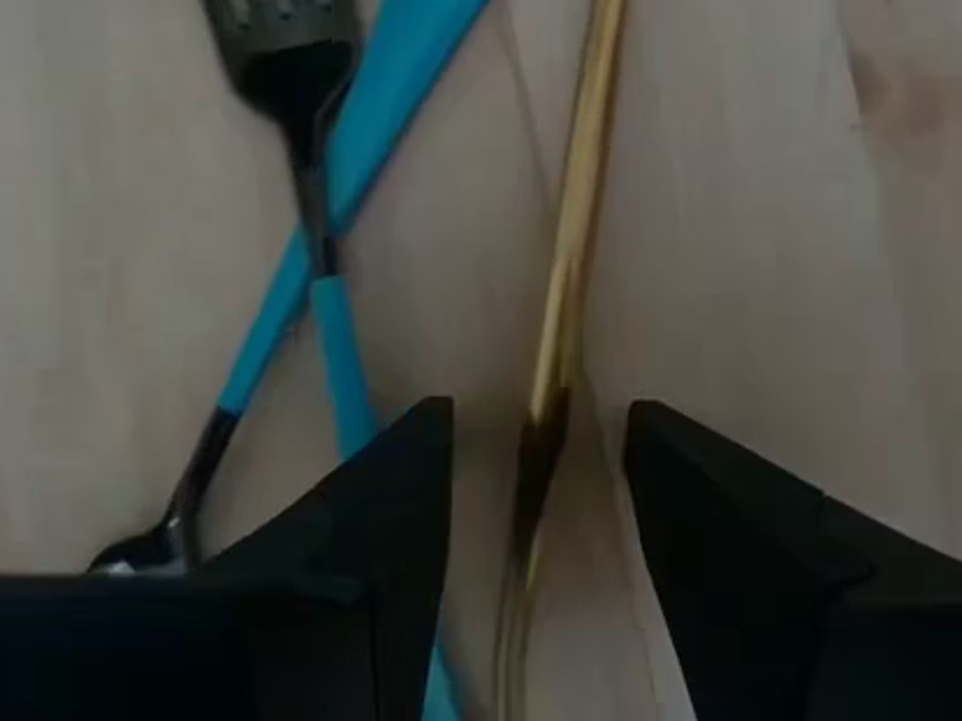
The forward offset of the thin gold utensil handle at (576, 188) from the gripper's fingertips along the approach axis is 0.011 metres.
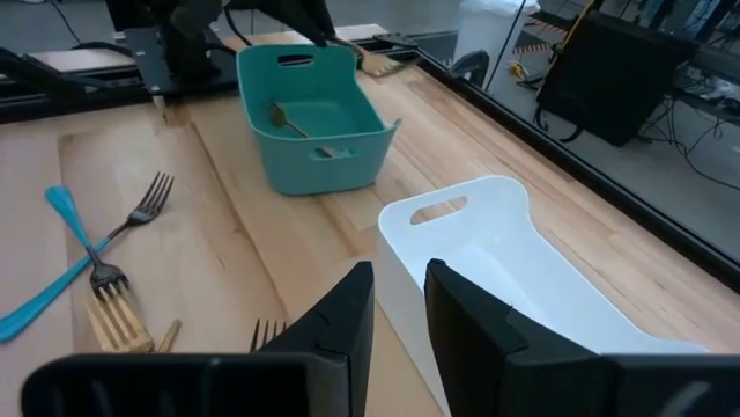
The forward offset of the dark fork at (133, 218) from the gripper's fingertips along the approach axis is 0.213 metres.
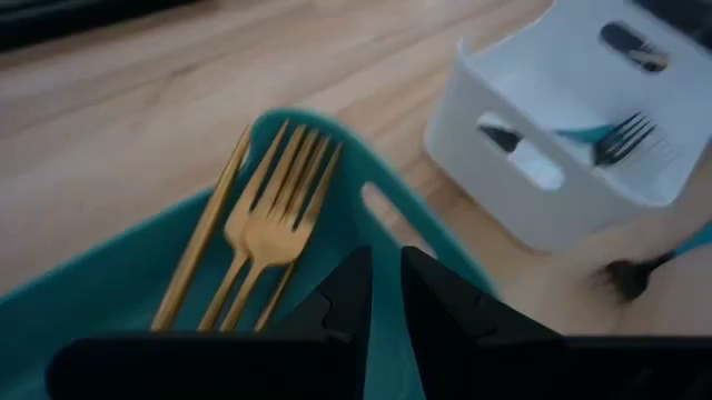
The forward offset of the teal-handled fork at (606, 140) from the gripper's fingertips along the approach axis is 0.205 metres.
